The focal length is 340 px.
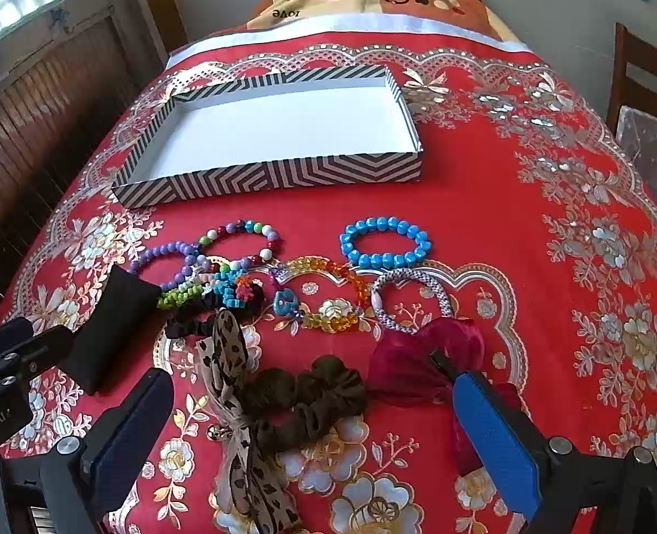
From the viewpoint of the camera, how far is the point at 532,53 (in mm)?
450

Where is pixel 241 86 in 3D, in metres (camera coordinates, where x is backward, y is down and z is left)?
(-0.439, -0.266, 0.124)

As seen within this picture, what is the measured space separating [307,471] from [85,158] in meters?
0.714

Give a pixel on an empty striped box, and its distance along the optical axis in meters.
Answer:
(273, 178), 0.312 meters

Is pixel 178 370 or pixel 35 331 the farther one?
pixel 35 331

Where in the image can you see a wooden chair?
[653, 101]

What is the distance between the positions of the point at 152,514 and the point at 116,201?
0.352 m

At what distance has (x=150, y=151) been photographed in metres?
0.386

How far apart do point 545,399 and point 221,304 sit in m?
0.250

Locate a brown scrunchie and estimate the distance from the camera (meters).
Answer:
(311, 401), 0.191 meters

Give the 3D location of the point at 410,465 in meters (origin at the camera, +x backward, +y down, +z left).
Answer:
(-0.178, 0.121, -0.052)

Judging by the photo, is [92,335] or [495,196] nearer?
[92,335]

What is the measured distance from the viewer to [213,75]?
0.500 metres

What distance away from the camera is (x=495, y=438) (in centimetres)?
7.9

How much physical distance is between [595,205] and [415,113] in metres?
0.247

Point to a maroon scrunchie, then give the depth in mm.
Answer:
(421,360), 201 mm

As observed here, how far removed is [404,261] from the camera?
25.8 cm

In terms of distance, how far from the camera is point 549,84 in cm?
41.7

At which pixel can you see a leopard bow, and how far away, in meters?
[240, 415], 0.187 meters

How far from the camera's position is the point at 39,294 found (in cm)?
28.8

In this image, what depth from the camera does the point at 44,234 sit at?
349mm

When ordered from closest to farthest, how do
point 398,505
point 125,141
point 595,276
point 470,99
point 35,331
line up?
point 398,505
point 595,276
point 35,331
point 470,99
point 125,141
